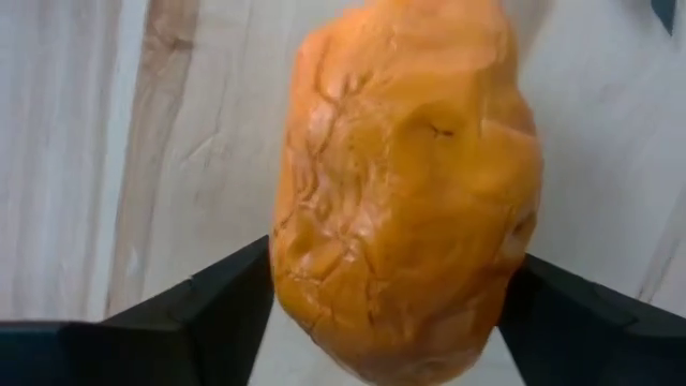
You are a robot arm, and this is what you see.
[request] Vertical offset of the orange fruit at x=405, y=193 w.r.t. gripper axis, end-effector frame. (Unit: cm)
[reply] 3.5 up
[request] How far into the scene is the orange fruit at x=405, y=193, counting from the camera, in cm? Just the number.
[reply] 6.2
